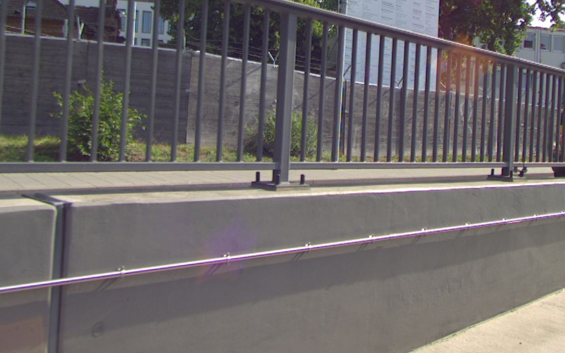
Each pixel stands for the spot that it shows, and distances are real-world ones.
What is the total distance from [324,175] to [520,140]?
20.4 feet

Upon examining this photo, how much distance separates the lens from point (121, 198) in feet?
23.7

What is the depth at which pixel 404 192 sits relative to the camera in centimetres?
911

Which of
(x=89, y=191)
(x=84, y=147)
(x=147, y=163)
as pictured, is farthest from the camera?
(x=84, y=147)

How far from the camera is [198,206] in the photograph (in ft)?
22.1

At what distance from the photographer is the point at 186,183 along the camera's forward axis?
8490 millimetres

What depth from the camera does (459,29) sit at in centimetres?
3254

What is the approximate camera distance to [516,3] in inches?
1076

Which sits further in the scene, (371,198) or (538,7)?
(538,7)

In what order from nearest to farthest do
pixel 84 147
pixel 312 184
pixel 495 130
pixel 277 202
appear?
pixel 495 130
pixel 277 202
pixel 84 147
pixel 312 184

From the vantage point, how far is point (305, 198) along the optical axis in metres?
7.82

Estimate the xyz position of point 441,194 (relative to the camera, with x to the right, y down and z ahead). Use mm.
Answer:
(2561, 272, 8814)

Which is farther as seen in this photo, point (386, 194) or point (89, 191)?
point (386, 194)

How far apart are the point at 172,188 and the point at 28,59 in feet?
17.4

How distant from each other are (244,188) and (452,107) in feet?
18.2

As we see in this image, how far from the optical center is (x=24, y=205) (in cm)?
633

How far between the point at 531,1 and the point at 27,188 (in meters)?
28.7

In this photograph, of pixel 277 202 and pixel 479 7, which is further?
pixel 479 7

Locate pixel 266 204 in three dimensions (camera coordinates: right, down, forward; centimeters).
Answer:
(-19, 33, 700)

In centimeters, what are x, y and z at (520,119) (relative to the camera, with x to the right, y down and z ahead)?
(205, -47, 463)

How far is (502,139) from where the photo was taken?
448cm

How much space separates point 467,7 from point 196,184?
67.8ft

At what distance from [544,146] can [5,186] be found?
20.7 feet
